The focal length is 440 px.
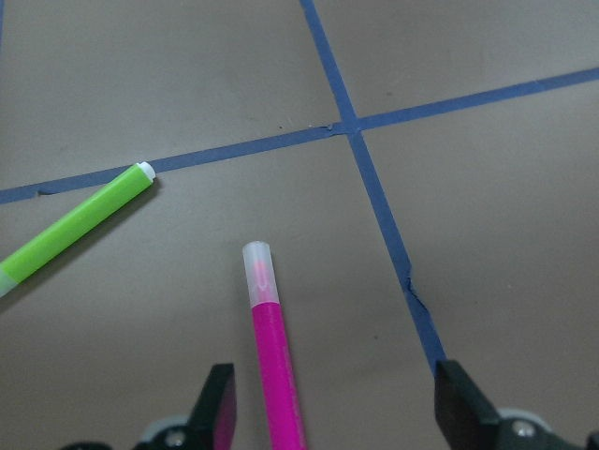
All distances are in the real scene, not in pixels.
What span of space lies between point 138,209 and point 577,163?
275mm

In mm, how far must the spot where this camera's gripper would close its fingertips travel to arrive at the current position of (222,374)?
42

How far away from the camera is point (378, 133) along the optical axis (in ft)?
0.940

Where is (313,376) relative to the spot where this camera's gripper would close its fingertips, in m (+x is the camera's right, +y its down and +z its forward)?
(-0.006, 0.020, 0.062)

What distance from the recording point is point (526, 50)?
316mm

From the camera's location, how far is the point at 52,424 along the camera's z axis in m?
0.214

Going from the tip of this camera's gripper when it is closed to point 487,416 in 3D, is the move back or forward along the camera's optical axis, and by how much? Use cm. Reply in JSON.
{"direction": "back", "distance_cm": 4.6}

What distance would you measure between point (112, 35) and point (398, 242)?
264 millimetres

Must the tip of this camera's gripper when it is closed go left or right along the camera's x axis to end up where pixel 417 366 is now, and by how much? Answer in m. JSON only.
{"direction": "right", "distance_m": 0.048}

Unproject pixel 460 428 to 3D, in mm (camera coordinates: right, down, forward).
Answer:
(46, 59, 126)

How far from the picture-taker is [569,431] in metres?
0.208

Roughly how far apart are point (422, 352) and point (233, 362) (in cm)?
9.8

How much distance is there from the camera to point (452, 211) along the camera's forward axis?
0.261 metres

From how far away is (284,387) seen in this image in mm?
211

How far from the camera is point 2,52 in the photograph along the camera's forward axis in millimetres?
325

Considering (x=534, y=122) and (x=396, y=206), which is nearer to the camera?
(x=396, y=206)

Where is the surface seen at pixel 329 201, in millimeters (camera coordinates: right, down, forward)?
(17, -15, 266)

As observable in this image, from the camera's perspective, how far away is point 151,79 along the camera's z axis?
310mm

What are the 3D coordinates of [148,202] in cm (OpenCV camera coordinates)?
(-9.4, -1.4, 26.7)

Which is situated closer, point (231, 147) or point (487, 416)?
point (487, 416)

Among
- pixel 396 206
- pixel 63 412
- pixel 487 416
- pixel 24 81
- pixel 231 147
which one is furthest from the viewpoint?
pixel 24 81

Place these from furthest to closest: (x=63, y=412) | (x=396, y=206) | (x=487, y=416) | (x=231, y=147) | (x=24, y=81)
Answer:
(x=24, y=81)
(x=231, y=147)
(x=396, y=206)
(x=63, y=412)
(x=487, y=416)

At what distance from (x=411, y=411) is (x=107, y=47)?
32.0cm

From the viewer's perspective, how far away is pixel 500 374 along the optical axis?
0.724ft

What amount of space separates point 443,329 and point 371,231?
67 millimetres

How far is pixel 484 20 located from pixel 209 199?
24.9 cm

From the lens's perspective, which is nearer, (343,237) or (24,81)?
(343,237)
